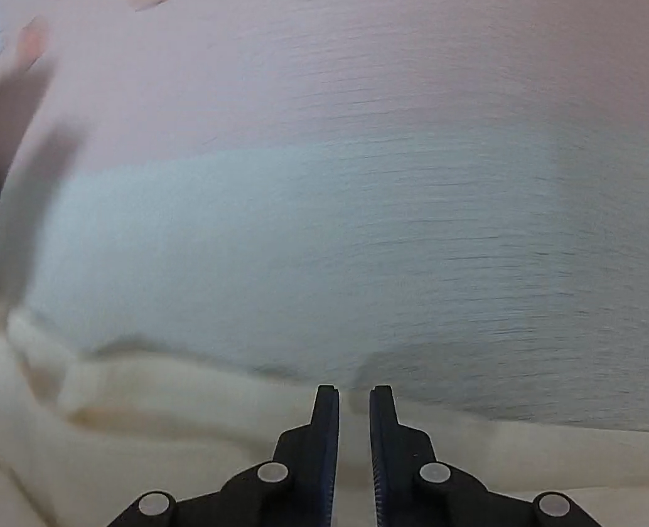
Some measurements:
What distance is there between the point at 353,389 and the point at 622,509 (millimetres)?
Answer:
118 mm
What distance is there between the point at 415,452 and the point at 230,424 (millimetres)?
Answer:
89 mm
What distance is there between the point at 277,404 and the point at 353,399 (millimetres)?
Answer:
30 mm
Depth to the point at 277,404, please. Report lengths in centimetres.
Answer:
14.0 cm
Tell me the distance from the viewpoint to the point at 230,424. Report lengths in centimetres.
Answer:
14.2 cm
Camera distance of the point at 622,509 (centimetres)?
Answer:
8.9 cm
